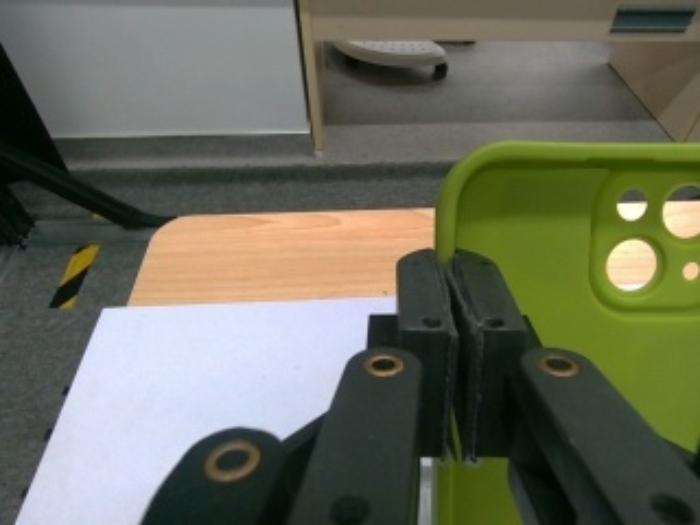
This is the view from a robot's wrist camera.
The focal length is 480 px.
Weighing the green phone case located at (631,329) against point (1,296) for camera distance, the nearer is the green phone case located at (631,329).
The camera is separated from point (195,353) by 0.26 m.
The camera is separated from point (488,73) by 1.74 m.
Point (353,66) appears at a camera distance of 1.78 m.
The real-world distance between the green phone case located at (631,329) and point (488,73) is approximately 1.85 m.
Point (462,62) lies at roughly 1.80 m from the camera.
